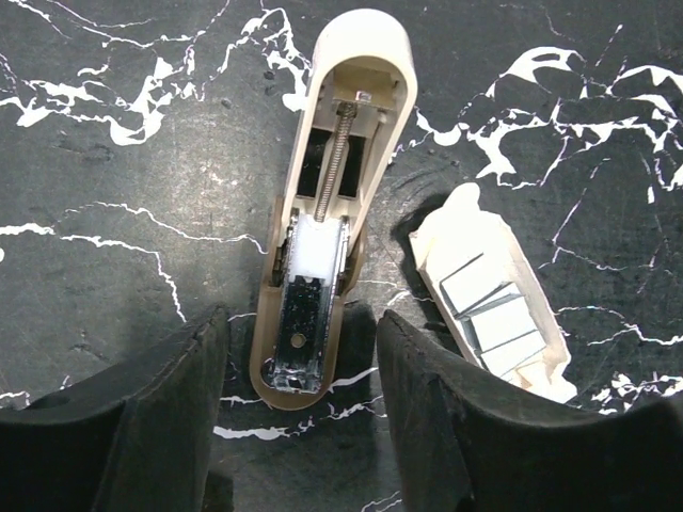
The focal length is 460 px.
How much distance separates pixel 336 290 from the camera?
0.464 ft

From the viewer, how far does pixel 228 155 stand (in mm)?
150

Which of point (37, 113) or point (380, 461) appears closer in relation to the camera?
point (37, 113)

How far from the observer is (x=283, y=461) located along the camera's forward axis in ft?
0.500

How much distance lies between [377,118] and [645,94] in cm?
13.5

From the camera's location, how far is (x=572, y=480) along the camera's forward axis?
4.6cm

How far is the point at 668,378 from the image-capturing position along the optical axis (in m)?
0.182

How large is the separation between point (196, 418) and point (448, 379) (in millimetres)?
57

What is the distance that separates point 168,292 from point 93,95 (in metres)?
0.068

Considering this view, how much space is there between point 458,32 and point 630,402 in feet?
0.493

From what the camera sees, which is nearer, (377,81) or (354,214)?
(377,81)

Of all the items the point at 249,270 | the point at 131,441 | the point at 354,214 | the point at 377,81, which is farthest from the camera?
the point at 249,270

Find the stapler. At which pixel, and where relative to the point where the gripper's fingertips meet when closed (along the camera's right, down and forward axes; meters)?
(333, 213), offset (0.011, -0.031, -0.014)

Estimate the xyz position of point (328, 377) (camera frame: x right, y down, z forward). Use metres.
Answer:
(-0.005, 0.039, 0.148)

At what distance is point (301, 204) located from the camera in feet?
0.436

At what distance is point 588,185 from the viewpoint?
176 mm

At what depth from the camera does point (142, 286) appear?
14.4 centimetres

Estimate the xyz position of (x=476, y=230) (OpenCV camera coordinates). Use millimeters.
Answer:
(43, -8, 153)
